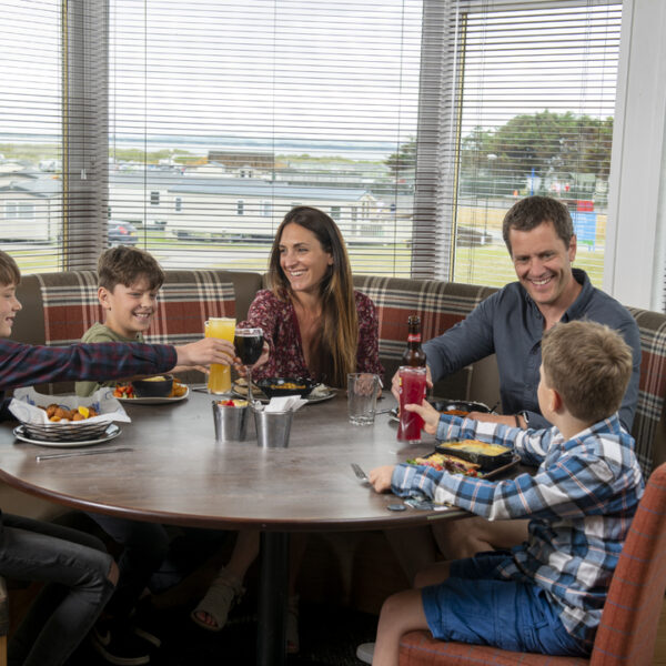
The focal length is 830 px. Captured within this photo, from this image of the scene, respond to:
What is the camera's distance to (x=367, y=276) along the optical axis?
11.7 feet

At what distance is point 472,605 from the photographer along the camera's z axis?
1693 mm

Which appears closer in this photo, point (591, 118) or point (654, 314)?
point (654, 314)

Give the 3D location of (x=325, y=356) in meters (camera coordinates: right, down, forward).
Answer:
(-0.02, 0.08, 2.85)

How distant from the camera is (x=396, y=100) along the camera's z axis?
12.5 ft

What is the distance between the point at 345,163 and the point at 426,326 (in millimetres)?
957

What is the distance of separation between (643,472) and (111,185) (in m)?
2.58

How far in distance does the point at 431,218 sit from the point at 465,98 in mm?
564

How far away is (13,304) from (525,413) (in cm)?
140

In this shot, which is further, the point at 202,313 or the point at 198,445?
the point at 202,313

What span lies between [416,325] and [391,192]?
1.93m

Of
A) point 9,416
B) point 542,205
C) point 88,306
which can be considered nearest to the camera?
point 9,416

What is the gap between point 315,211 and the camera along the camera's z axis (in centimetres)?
294

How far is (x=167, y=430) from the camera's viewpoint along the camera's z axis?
205 cm

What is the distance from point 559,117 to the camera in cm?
357

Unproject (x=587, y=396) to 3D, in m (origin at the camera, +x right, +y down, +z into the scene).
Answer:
(0.50, 0.12, 1.61)

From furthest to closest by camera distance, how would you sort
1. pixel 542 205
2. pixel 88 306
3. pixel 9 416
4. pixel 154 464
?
pixel 88 306
pixel 542 205
pixel 9 416
pixel 154 464

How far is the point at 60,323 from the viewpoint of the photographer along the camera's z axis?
3266 mm

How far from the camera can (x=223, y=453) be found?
1.86 meters

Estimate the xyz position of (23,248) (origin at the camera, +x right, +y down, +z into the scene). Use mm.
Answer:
(-1348, -370, 3604)

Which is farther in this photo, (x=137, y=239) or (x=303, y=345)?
(x=137, y=239)

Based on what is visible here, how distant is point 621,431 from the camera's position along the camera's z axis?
5.37 ft

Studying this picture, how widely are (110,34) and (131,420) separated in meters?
2.25
